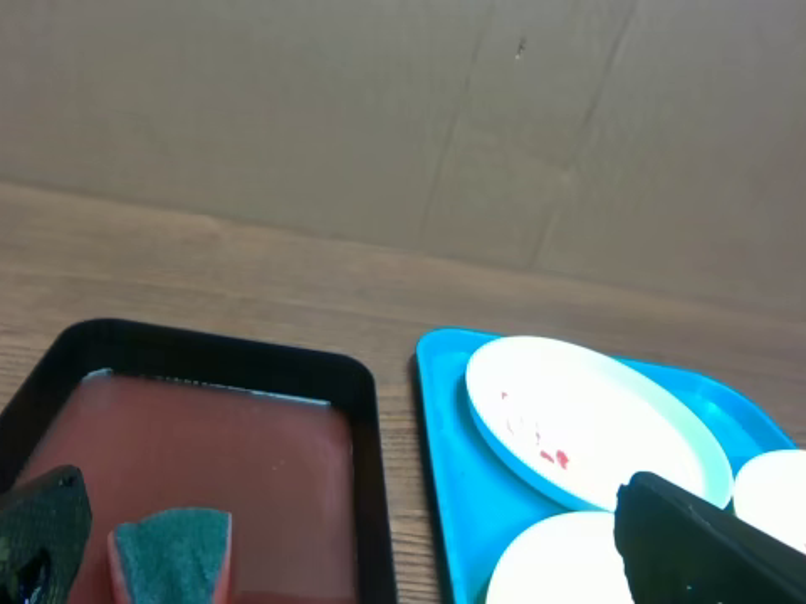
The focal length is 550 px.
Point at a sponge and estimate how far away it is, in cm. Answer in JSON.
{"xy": [168, 551], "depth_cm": 22.9}
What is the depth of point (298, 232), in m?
0.615
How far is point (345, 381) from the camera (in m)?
0.354
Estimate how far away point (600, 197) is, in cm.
63.1
